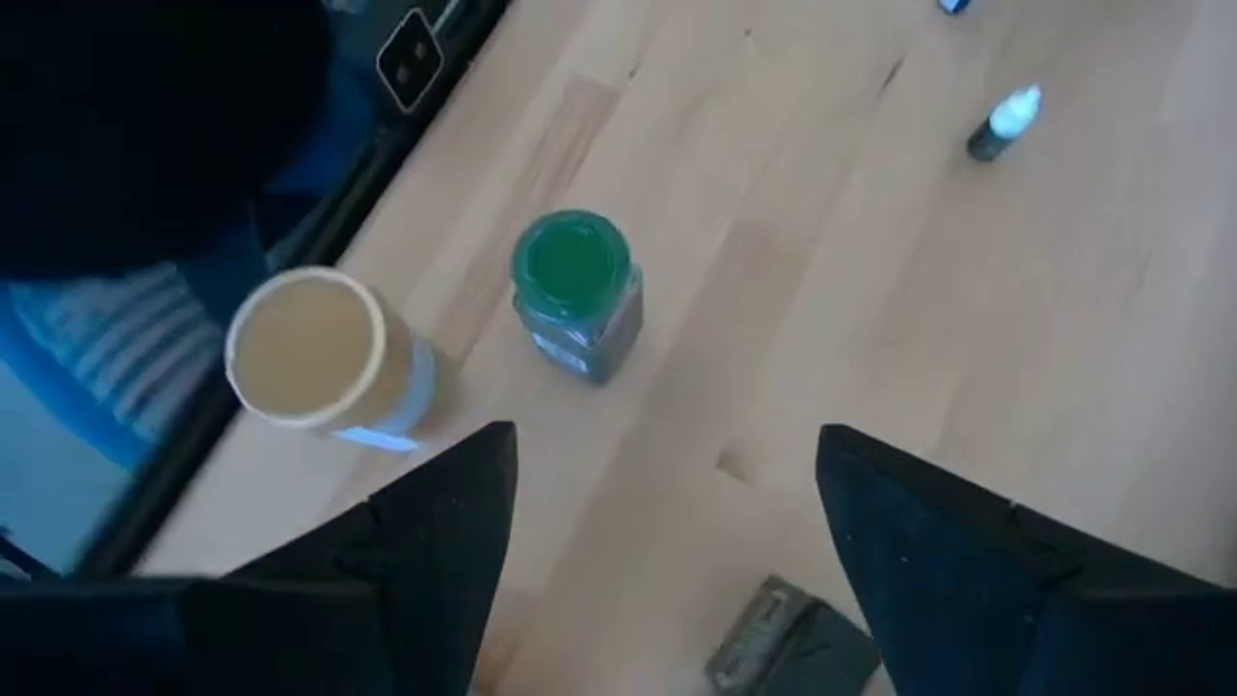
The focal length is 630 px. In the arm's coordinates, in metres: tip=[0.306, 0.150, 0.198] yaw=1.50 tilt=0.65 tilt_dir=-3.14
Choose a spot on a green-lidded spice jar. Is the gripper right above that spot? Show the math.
Green-lidded spice jar: pixel (576, 277)
Where the gripper would land: (659, 502)
Gap right in the picture ≈ -0.030 m
Gap up in the picture ≈ 0.075 m
Picture right, in the arm's axes = (cos(yaw), sin(yaw)) = (cos(1.50), sin(1.50)) = (0.071, 0.997)
Picture up, in the arm's axes = (-sin(yaw), cos(yaw)) = (-0.997, 0.071)
Move = gap right * picture right + gap up * picture up = -0.030 * (0.071, 0.997) + 0.075 * (-0.997, 0.071) = (-0.077, -0.025) m
New position = tip + move = (0.306, 0.150) + (-0.077, -0.025) = (0.229, 0.125) m
Distance to move = sqrt((-0.077)^2 + (-0.025)^2) = 0.081 m
Lined up (within 0.02 m)? 0.081 >= 0.02, so no
